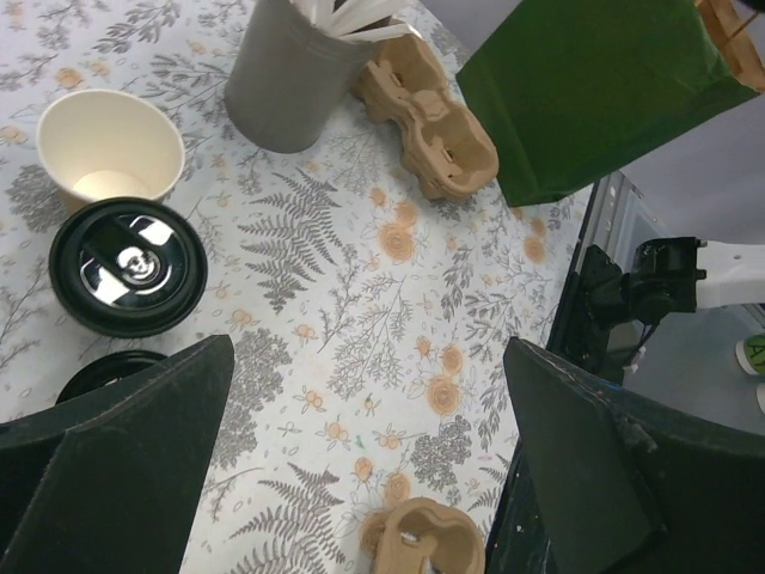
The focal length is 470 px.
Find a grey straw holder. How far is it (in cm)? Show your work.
Pixel: (293, 72)
Endpoints: (238, 56), (337, 103)
Apparent size = sqrt((337 - 238)^2 + (103 - 56)^2) = 110 px
Real size ≈ 9.5 cm
Distance = focal length * real size / apparent size = 470 * 9.5 / 110 = 40.6 cm
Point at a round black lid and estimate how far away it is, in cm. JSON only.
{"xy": [128, 262], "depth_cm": 27.8}
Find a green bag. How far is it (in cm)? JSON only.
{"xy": [580, 86], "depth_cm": 51.5}
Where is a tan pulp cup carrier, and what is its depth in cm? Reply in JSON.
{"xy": [452, 136], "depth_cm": 56.0}
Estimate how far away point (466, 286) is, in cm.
55.0
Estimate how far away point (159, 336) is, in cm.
37.2
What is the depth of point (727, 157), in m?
0.708
